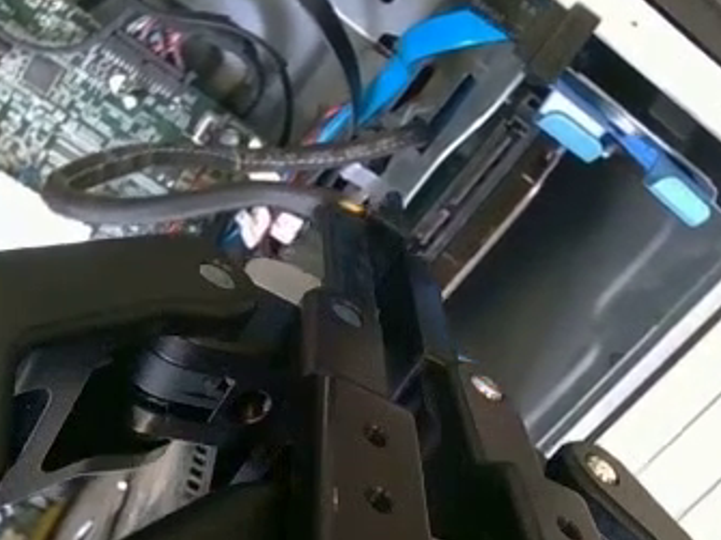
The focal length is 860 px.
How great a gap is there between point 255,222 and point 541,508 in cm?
21.5

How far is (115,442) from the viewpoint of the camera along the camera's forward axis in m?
0.11

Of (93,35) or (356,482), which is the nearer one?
(356,482)

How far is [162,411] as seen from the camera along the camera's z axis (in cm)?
11.2

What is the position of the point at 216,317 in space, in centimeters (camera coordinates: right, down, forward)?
(-1.8, 0.6, 10.8)

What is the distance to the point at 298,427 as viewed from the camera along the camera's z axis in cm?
9.7

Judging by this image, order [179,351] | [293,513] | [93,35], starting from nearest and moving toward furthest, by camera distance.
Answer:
[293,513], [179,351], [93,35]

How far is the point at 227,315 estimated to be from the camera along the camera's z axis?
0.11 metres

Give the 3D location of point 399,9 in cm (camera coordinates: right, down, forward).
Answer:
(1.1, -7.3, 24.3)

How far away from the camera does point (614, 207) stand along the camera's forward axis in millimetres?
272

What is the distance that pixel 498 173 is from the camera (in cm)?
21.0

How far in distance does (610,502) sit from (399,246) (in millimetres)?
68

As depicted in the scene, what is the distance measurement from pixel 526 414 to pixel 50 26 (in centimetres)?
22.3

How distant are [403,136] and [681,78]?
72 millimetres

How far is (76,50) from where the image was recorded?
0.32m

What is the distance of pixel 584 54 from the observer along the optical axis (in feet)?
0.64

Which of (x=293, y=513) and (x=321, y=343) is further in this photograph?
(x=321, y=343)
